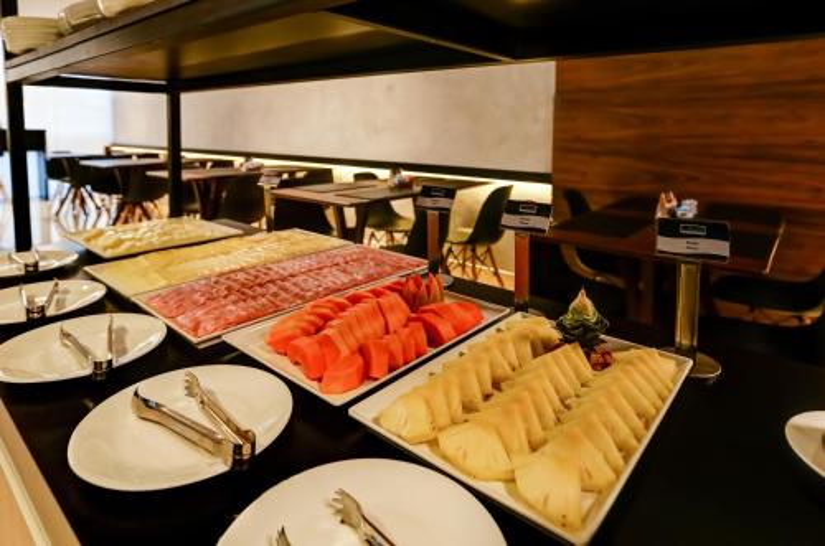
is the metal serving tong at x=198, y=433 thinner than 4.8 cm across
a: Yes b: No
b: No
Sanity check: how long is the tray of sliced meat at x=268, y=291 really?
a: 54.3 cm b: 97.9 cm
a: 54.3 cm
Depth of the label card holder at x=693, y=238 from the viewer?
a: 161.3 cm b: 104.2 cm
b: 104.2 cm
